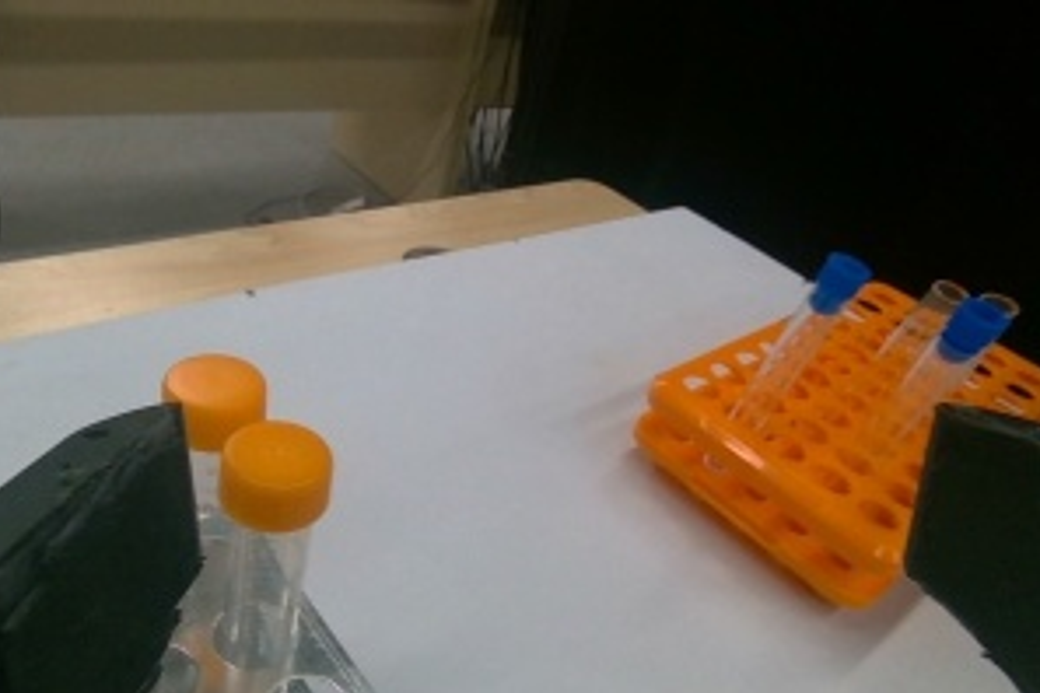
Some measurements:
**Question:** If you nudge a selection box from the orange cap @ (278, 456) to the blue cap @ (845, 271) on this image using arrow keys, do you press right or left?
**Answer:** right

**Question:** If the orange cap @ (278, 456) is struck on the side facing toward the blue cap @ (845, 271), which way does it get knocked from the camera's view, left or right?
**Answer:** left

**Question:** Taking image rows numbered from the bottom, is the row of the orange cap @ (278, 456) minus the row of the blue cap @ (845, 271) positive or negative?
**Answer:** negative

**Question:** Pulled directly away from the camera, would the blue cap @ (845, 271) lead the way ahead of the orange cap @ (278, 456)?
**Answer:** yes

